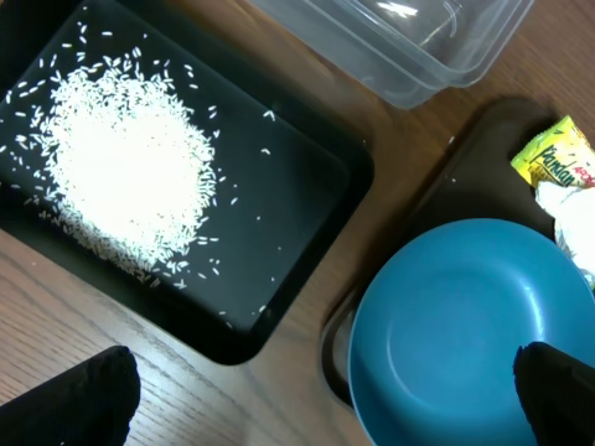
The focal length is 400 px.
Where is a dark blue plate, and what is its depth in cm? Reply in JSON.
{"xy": [479, 291], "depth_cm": 34.0}
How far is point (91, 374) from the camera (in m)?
0.081
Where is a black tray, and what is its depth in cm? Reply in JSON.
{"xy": [300, 186], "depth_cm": 32.5}
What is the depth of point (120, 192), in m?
0.305
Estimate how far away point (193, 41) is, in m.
0.311
